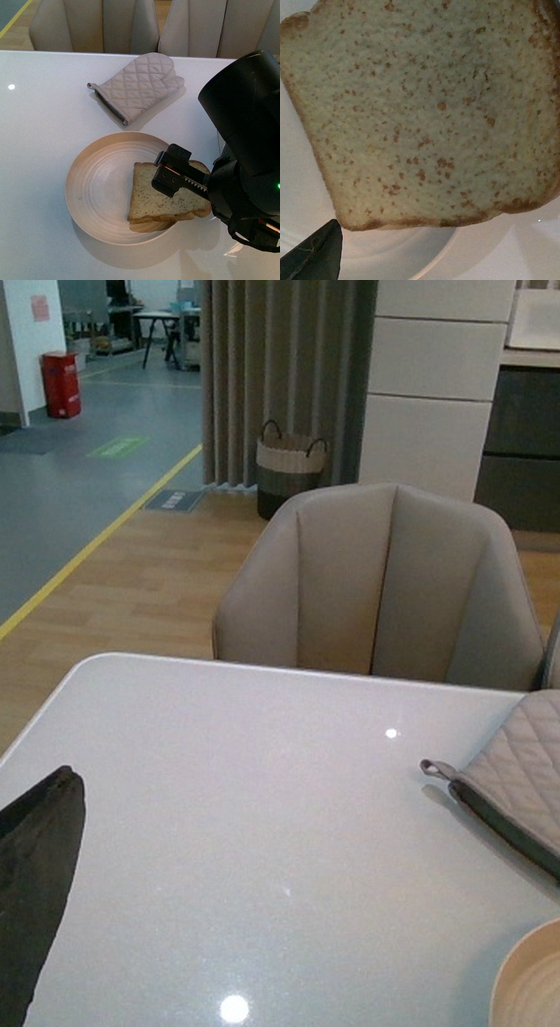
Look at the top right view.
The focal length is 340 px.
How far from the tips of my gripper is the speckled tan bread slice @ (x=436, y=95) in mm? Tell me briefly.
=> About 56 mm.
